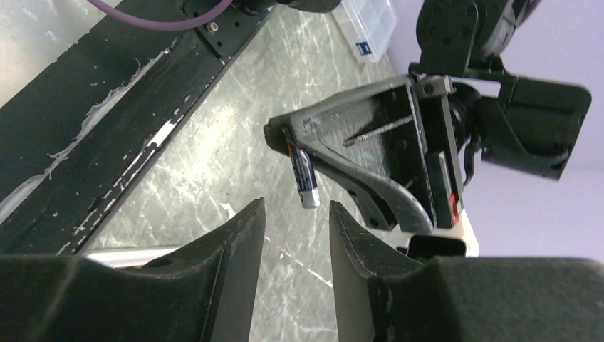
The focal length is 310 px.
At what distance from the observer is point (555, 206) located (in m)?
0.744

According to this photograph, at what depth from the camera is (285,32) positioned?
0.472 m

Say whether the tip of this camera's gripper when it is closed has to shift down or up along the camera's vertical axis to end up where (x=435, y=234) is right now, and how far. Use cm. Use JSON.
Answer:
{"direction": "down", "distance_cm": 2.8}

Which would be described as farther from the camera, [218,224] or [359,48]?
[359,48]

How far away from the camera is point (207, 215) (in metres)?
0.397

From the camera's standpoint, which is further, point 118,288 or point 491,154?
point 491,154

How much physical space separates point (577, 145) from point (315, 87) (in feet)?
2.112

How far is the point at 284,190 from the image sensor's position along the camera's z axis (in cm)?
49.9

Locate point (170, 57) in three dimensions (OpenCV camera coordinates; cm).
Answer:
(-15.3, -12.5, 34.3)

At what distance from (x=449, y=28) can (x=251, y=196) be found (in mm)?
324

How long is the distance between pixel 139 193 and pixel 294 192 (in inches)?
9.63

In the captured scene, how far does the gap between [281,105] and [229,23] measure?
13.8cm

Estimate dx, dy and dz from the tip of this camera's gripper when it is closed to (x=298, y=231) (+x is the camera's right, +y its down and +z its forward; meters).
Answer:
(-0.011, 0.088, 0.382)

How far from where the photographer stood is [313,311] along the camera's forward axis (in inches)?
22.81

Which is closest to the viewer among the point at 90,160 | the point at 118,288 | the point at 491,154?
the point at 118,288

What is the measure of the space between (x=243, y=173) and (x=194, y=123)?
0.099 m

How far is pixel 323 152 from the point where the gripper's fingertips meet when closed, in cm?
3.1

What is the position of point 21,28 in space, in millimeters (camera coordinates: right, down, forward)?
(-234, -115, 250)

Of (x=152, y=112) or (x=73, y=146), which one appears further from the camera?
(x=152, y=112)

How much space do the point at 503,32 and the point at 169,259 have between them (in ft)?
0.876

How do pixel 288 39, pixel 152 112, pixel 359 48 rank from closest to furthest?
pixel 152 112 → pixel 288 39 → pixel 359 48

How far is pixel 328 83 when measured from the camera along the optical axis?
56.2 cm

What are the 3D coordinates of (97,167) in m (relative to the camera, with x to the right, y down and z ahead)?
(-0.206, -0.002, 0.300)

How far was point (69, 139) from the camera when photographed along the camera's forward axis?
27.8 centimetres

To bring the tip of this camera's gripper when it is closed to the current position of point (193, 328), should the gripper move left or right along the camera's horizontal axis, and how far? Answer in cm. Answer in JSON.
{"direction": "left", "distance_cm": 1.7}

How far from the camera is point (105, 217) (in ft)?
1.017

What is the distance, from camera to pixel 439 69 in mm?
231
